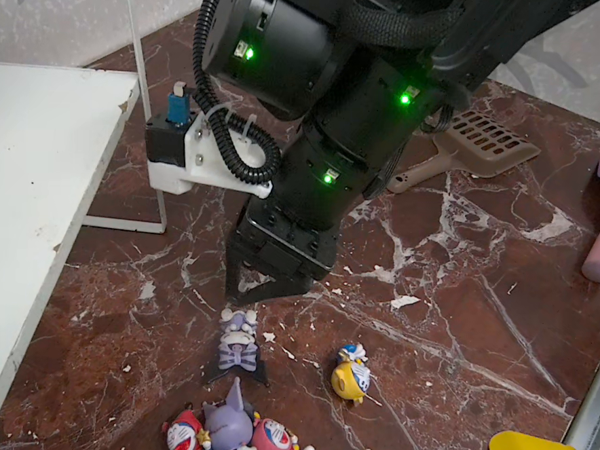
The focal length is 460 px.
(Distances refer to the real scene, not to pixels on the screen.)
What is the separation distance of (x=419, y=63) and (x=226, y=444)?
0.824ft

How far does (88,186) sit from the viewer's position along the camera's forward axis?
10.73 inches

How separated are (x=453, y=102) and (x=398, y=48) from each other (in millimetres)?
42

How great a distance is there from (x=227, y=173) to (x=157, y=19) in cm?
60.2

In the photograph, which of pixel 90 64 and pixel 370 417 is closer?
pixel 370 417

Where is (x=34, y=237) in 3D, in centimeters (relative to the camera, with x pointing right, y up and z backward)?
(-15.2, -0.6, -24.0)

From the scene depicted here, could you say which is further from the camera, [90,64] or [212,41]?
[90,64]

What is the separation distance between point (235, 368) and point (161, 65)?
481 mm

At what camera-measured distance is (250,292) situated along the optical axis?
1.125ft

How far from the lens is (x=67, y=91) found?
335 millimetres

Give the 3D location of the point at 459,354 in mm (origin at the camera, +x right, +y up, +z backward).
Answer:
(133, -107, -419)

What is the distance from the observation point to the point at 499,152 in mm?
586

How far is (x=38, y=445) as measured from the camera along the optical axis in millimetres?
312

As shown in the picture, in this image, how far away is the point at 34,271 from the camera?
0.739 feet

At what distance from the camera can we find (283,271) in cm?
30.7

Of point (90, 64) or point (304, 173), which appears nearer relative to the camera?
point (304, 173)

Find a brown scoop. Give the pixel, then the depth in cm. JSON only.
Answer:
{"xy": [480, 144], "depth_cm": 58.8}

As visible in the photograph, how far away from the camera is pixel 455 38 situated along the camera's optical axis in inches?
8.58
